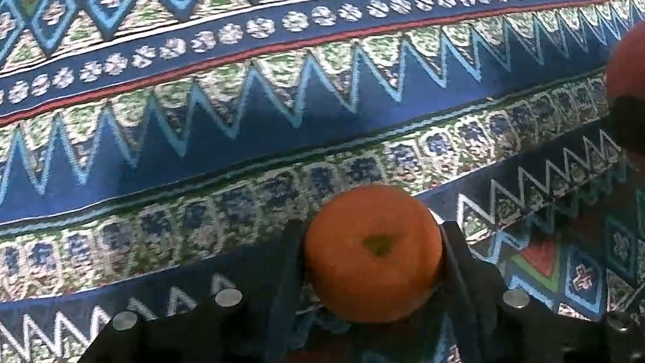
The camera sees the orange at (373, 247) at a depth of 9.7cm.
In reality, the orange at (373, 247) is 4.1cm wide.
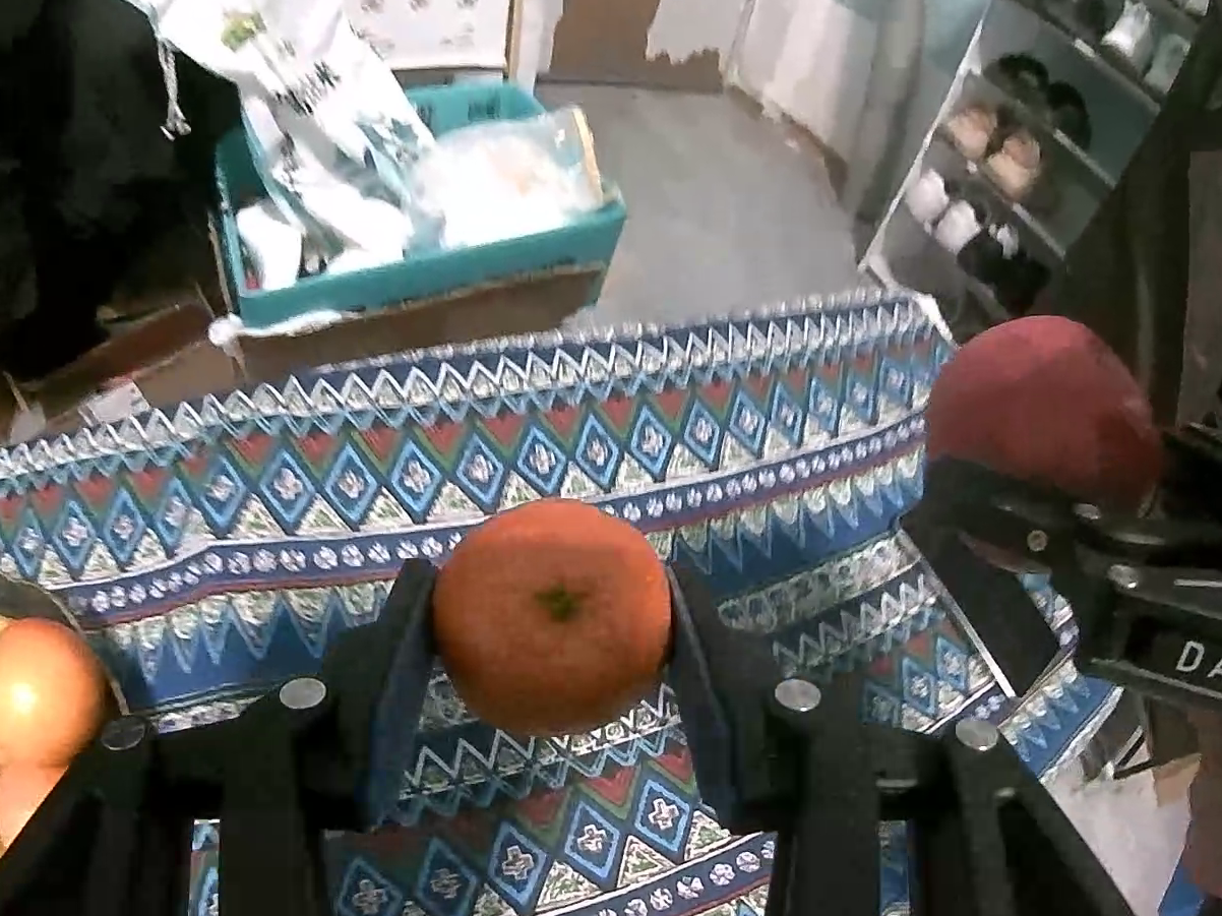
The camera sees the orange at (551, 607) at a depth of 9.7cm.
